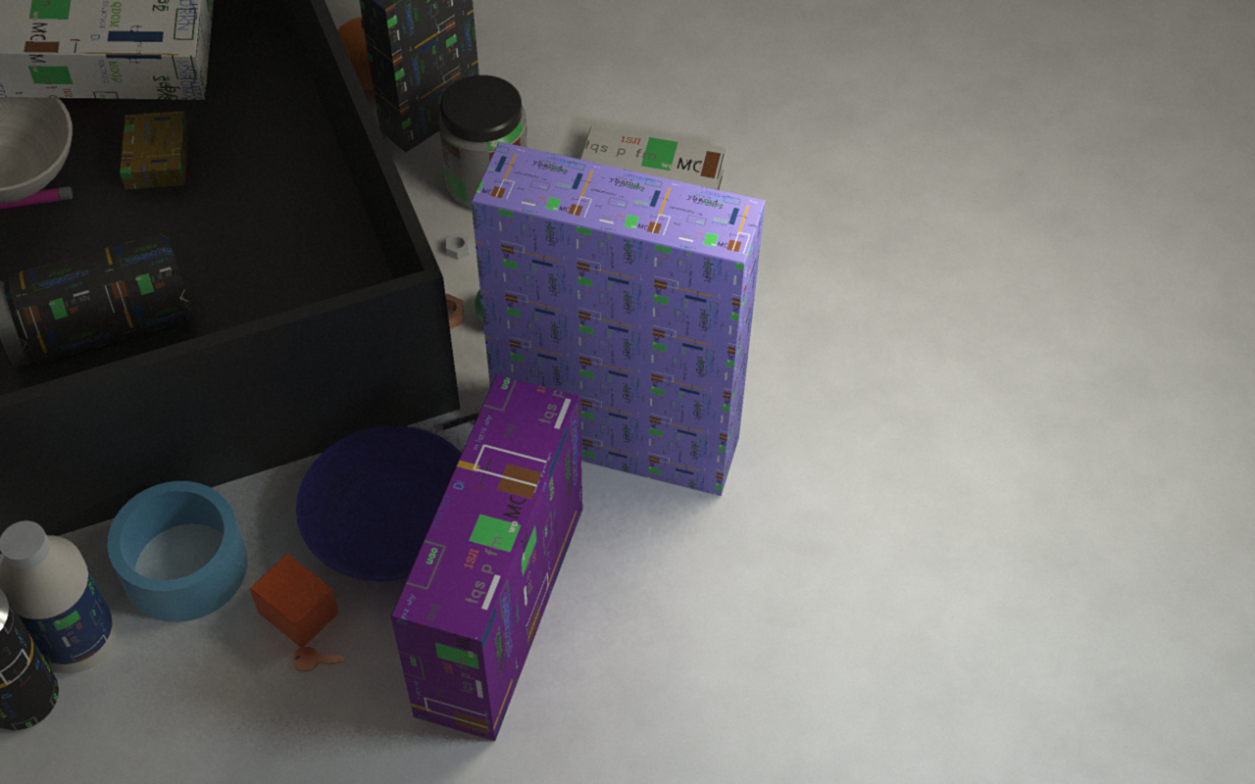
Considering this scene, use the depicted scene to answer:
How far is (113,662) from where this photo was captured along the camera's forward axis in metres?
1.247

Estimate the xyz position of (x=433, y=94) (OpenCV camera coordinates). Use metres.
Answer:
(-0.173, -0.266, 1.516)

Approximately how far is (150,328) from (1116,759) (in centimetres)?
82.1

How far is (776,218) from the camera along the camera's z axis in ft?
4.918

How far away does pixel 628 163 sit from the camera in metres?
1.495

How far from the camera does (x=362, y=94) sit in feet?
4.416

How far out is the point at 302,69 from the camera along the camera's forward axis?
5.240 ft

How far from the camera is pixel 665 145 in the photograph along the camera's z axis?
1507mm

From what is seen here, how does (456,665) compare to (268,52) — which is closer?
(456,665)

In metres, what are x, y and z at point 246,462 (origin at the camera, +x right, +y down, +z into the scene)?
(-0.297, 0.055, 1.325)

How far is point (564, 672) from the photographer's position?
1.245 meters

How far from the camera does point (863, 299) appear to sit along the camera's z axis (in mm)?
1447

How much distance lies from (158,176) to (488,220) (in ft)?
1.605

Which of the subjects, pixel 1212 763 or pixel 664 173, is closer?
pixel 1212 763

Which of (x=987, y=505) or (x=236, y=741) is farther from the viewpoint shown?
(x=987, y=505)

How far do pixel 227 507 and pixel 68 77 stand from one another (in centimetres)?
44.1

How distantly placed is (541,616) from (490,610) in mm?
172
